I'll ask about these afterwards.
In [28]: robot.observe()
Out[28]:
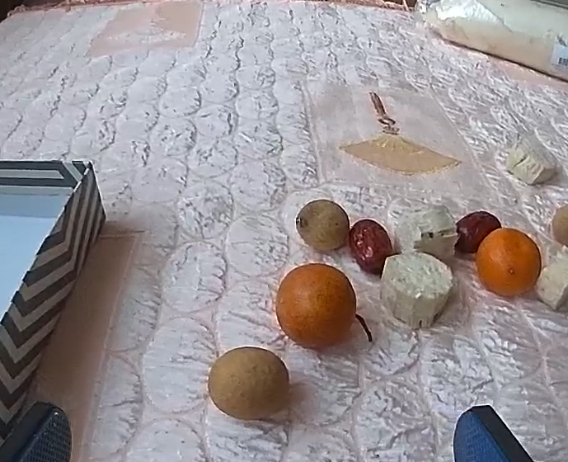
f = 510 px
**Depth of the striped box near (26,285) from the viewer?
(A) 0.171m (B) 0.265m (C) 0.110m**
(A)

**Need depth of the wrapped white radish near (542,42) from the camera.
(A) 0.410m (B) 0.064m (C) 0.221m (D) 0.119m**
(A)

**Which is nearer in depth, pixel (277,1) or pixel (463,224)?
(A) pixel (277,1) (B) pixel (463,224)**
(B)

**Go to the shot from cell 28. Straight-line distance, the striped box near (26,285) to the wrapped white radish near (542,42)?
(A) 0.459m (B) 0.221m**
(A)

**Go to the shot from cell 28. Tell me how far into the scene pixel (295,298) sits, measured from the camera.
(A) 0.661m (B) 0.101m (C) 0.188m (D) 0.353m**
(C)

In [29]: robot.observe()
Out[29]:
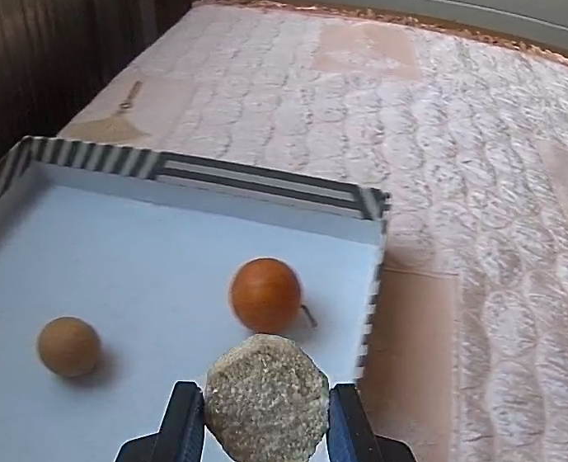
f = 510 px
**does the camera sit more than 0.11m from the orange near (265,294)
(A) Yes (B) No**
(A)

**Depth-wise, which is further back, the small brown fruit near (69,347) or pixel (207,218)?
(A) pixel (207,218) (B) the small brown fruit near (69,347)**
(A)

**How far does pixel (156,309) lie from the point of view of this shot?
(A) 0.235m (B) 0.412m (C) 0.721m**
(A)

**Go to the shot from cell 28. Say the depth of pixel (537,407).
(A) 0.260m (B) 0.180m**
(B)

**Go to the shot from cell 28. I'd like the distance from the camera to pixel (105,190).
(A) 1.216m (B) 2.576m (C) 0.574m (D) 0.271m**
(D)

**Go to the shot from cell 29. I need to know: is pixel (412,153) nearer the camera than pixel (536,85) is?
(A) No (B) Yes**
(B)

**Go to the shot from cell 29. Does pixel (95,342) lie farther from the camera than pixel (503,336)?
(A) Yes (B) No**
(B)

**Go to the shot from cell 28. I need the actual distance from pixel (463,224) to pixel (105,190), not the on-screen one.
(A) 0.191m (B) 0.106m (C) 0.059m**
(A)

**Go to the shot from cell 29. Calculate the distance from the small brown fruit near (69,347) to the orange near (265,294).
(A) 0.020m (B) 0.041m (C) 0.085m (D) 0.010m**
(C)

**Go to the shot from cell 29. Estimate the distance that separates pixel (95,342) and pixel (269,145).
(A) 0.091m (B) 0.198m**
(B)

